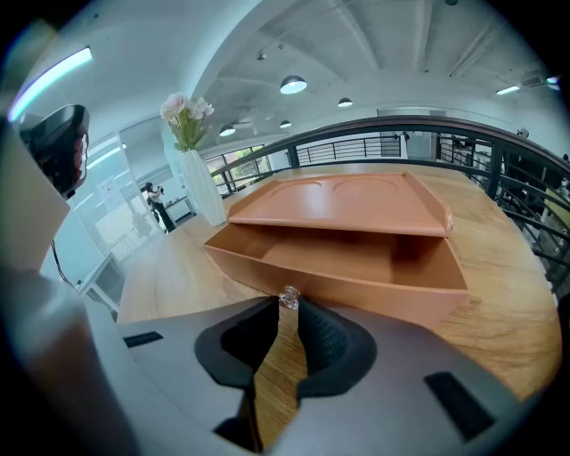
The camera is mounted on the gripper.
The z-distance from the camera to the spot at 280,124 is 596.6 cm.
The range from the camera to the spot at 243,266 is 13.4 cm.
The distance of the spot at 344,256 from the spot at 183,312 is about 23.3 cm.
Going straight from the spot at 243,266 to the spot at 234,276 covers 4.2 cm.
The spot at 300,223 lies at roughly 12.4 cm from the camera.
The picture puts the spot at 183,312 at a depth of 14.7 cm.
The spot at 344,256 lies at roughly 14.6 cm from the camera.
Measured point to point, the spot at 349,261 and the spot at 280,124 are 809.4 cm apart.
